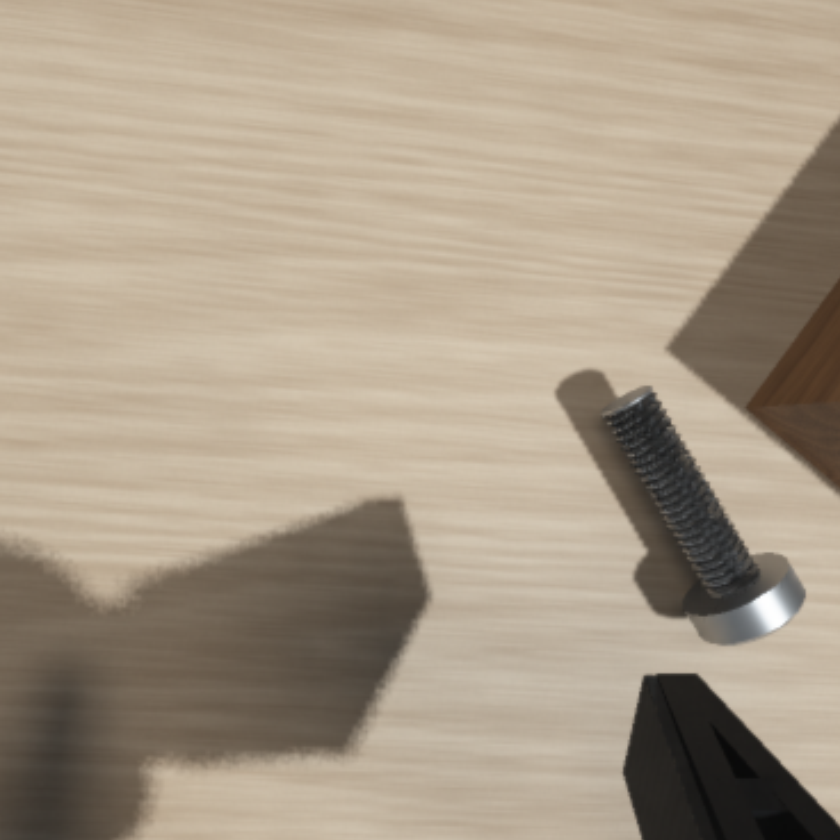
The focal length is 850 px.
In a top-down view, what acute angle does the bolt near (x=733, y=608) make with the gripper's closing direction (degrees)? 59
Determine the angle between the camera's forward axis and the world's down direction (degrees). 10
